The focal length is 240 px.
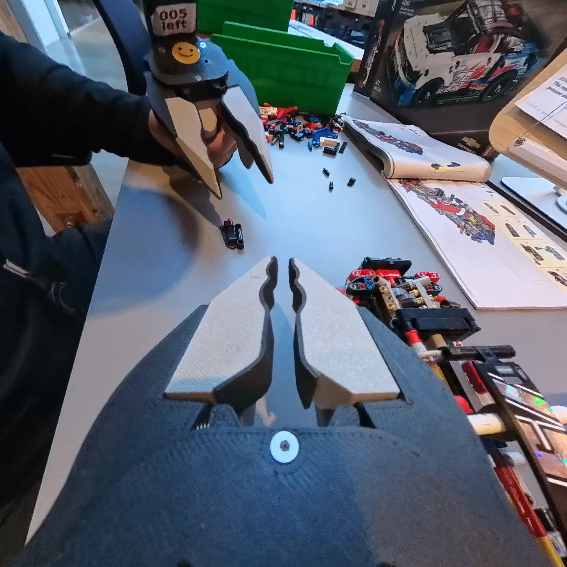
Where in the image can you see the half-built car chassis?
[407,303]

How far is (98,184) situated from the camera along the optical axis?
1.033 metres

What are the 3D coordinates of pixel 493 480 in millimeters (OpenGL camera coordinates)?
(43, -40, -49)

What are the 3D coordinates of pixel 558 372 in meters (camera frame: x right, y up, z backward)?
(0.235, -0.076, -0.203)

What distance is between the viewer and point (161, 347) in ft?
0.253

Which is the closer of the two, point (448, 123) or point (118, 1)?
point (448, 123)

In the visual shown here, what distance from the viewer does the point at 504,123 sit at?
1.253ft

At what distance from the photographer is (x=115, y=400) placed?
62 millimetres

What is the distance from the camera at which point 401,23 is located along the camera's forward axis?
0.561m

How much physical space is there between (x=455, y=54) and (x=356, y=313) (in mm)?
695

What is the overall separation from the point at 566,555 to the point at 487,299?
0.634 ft

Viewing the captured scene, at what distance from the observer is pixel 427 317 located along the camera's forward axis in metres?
0.156

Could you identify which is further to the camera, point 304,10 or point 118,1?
point 304,10

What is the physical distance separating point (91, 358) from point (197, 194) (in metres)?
0.214

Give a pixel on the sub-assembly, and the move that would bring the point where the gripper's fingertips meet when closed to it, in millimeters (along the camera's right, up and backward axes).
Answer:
(232, 233), offset (-54, 39, -99)

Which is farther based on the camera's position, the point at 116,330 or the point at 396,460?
the point at 116,330

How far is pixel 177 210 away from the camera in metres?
0.273

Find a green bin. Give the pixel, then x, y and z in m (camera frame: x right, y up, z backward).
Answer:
(285, 67), at (0.004, 0.434, -0.478)

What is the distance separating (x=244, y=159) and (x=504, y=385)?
0.963 feet

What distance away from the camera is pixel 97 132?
0.298 meters
